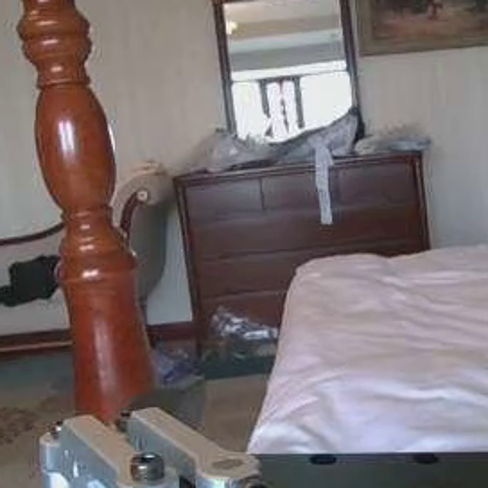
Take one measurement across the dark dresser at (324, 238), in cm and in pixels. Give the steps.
Physical size ~ 115.2 cm
Edges: (185, 259), (425, 224)
Apparent size = sqrt((425 - 185)**2 + (259 - 224)**2) = 243 px
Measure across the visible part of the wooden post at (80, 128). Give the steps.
Physical size ~ 7.1 cm
Edges: (37, 136), (106, 124)
Apparent size = sqrt((106 - 37)**2 + (136 - 124)**2) = 70 px
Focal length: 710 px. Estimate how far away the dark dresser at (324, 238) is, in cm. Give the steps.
Depth = focal length * physical size / apparent size = 710 * 115.2 / 243 = 336.6 cm
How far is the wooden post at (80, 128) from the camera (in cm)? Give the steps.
Depth = focal length * physical size / apparent size = 710 * 7.1 / 70 = 72.0 cm
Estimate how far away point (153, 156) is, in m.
3.81
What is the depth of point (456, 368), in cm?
89.7
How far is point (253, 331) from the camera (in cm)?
336.9
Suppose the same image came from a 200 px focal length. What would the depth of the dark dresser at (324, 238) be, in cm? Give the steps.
Depth = focal length * physical size / apparent size = 200 * 115.2 / 243 = 94.8 cm
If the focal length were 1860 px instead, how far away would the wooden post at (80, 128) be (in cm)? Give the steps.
Depth = focal length * physical size / apparent size = 1860 * 7.1 / 70 = 188.7 cm
